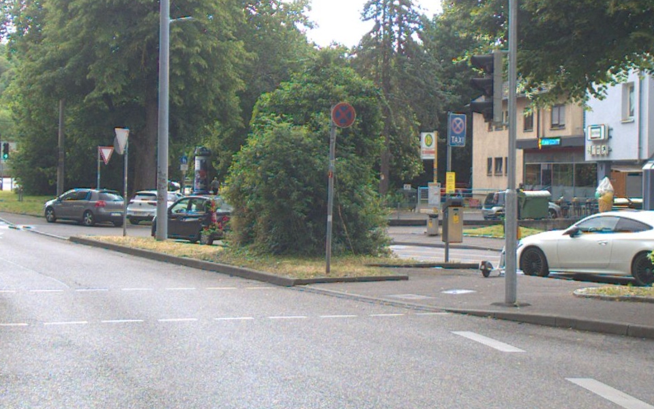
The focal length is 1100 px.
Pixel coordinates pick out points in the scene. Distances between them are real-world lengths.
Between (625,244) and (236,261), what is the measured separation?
777 cm

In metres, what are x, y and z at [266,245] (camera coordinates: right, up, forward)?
(-1.27, -0.81, 23.07)

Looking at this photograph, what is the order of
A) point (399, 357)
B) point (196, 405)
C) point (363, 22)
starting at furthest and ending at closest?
1. point (363, 22)
2. point (399, 357)
3. point (196, 405)

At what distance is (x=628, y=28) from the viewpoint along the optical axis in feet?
52.8

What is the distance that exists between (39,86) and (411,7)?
21.5 m

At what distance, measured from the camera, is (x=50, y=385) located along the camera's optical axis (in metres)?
8.45

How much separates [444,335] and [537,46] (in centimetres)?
624

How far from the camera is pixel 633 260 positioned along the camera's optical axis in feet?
71.9

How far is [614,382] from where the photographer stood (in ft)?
30.1

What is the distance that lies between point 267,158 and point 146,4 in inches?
1156

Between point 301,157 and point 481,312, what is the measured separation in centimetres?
859

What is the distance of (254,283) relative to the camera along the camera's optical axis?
62.7ft

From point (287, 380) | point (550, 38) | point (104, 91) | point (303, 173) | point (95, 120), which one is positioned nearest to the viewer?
point (287, 380)

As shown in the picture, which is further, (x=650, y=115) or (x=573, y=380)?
(x=650, y=115)

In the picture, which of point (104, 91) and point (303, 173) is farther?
point (104, 91)

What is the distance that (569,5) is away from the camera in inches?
610

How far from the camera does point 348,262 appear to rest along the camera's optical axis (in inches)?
829

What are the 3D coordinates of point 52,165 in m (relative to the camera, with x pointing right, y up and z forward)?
(-18.67, 2.47, 74.37)

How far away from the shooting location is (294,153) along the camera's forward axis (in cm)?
2209

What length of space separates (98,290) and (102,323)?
477 cm

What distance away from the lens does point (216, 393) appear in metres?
8.37

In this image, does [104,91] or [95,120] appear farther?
[95,120]

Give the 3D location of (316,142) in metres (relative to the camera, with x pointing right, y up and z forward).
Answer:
(-0.22, 1.21, 22.43)
